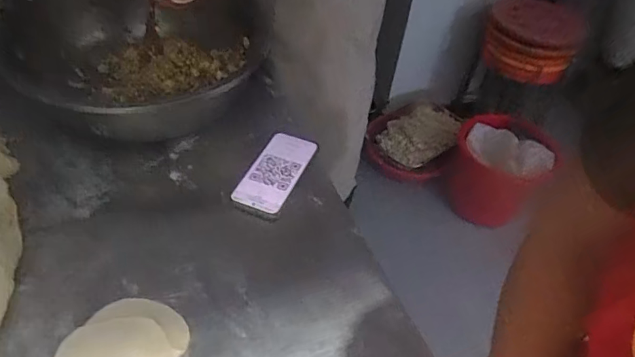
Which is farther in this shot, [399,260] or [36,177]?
[399,260]

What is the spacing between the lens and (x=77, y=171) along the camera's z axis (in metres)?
0.662

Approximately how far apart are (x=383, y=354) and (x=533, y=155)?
1.200 metres

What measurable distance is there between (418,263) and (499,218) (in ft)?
1.136

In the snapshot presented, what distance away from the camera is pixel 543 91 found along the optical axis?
1713mm

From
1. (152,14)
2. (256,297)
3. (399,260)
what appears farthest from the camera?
(399,260)

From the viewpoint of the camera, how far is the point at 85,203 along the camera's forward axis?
0.640 meters

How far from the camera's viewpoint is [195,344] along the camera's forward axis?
509 millimetres

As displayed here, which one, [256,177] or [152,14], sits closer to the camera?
[256,177]

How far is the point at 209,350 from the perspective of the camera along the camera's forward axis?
0.506 meters

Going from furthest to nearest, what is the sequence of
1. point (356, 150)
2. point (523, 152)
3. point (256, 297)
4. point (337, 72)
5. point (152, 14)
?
point (523, 152)
point (356, 150)
point (337, 72)
point (152, 14)
point (256, 297)

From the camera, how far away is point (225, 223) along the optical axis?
641 millimetres

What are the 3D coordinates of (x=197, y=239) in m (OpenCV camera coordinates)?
(-0.156, 0.080, 0.628)

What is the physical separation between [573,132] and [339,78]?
108.9 cm

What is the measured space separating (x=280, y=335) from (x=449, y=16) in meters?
1.649

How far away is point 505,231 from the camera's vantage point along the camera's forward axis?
68.68 inches

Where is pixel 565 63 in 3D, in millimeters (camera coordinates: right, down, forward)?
(837, -389, 1625)

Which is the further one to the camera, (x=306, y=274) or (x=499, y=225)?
(x=499, y=225)

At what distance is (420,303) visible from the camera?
1.663 metres

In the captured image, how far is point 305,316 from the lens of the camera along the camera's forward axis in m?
0.548

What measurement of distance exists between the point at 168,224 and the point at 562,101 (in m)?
1.541

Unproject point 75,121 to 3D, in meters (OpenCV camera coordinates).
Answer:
(-0.343, -0.080, 0.684)

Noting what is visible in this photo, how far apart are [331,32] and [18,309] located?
0.644 meters
